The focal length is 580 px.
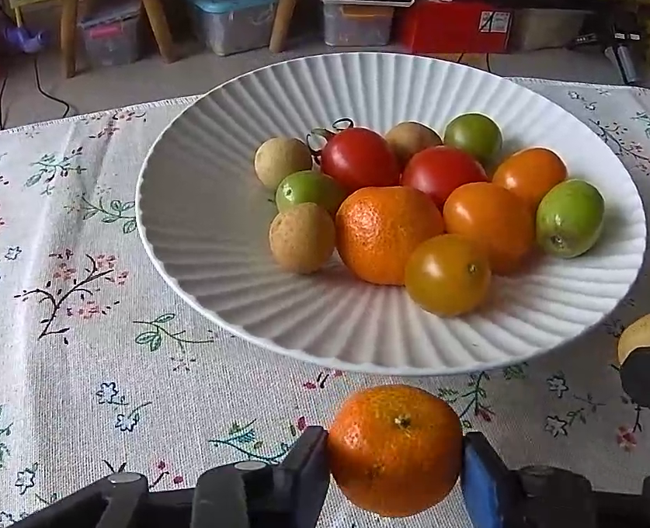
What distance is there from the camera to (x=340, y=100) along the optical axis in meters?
0.295

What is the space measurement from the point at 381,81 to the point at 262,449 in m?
0.203

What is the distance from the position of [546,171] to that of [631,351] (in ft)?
0.312

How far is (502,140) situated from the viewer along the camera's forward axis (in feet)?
0.914

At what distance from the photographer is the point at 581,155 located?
253 millimetres

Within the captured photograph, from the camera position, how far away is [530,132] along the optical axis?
27.4cm

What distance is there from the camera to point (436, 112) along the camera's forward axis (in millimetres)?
294

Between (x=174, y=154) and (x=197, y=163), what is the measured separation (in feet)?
0.037

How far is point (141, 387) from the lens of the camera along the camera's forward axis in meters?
0.205

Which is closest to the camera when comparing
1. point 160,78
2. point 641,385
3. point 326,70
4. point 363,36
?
point 641,385

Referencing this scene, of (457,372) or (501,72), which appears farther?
(501,72)

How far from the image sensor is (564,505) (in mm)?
81

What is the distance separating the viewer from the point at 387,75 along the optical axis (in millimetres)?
303

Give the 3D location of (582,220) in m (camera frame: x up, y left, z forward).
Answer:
(0.018, -0.095, 0.200)

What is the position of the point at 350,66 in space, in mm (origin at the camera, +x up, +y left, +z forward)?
(108, -12, 304)

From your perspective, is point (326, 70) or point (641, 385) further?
point (326, 70)

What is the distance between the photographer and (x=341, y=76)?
300mm

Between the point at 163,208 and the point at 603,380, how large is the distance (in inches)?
7.32

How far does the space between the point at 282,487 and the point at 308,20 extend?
4.016 feet

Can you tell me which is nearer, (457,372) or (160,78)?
(457,372)

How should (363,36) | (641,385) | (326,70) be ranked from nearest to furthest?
(641,385)
(326,70)
(363,36)

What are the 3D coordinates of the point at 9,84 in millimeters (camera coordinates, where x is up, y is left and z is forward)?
(395, 689, 1079)

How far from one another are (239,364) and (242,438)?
3.0 centimetres
